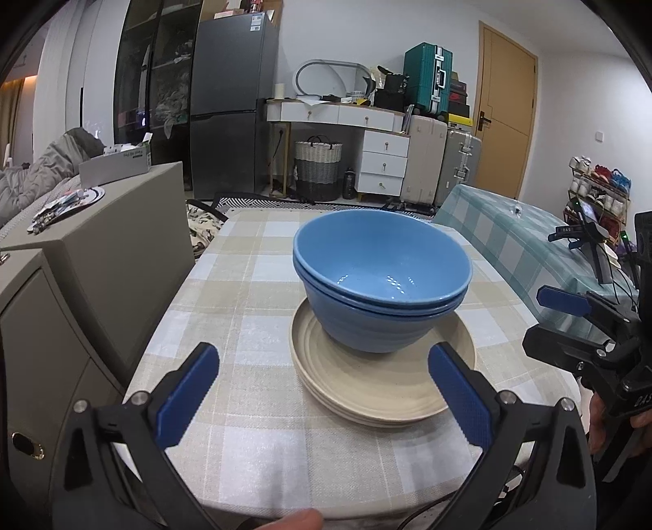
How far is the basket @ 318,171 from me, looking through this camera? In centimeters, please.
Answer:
170
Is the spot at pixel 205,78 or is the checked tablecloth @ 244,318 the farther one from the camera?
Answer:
spot at pixel 205,78
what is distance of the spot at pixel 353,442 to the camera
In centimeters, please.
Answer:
18
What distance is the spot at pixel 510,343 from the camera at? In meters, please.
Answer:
0.28
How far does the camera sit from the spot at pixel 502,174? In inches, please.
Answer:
83
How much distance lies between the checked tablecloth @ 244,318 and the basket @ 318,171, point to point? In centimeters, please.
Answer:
159
